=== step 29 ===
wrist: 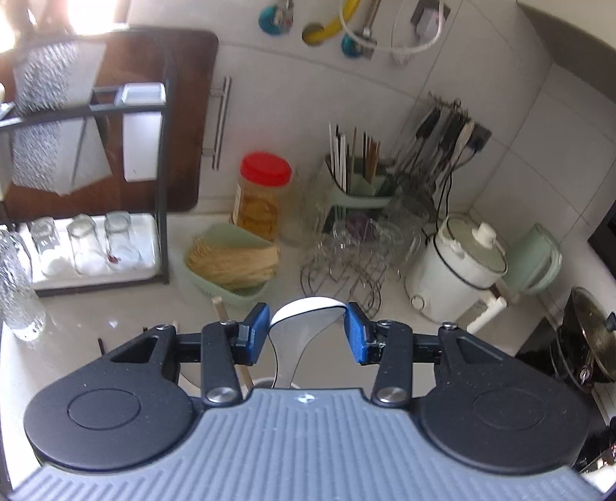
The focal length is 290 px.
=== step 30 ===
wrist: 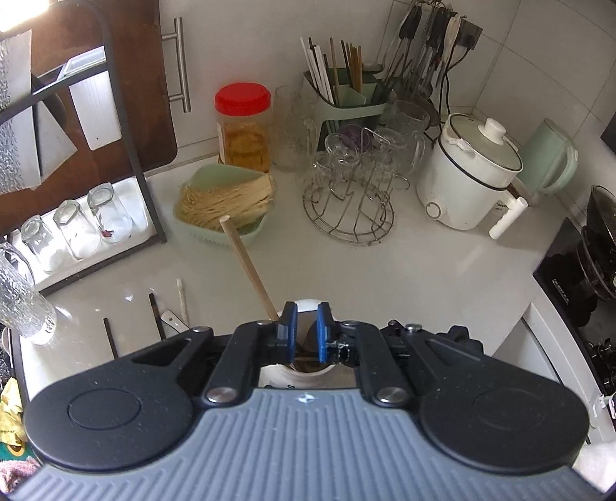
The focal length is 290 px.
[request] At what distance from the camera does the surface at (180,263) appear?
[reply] 407 millimeters
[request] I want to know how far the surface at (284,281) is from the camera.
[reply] 420 millimeters
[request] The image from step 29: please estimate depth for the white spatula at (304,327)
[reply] 153 millimeters
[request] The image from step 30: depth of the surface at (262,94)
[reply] 417 millimeters
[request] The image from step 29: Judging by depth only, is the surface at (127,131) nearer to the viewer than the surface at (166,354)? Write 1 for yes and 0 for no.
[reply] 0
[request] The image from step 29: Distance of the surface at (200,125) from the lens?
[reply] 399 millimeters
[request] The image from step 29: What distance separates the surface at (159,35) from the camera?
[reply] 288 millimeters
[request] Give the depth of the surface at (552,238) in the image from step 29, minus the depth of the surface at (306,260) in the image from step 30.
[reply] 180 millimeters
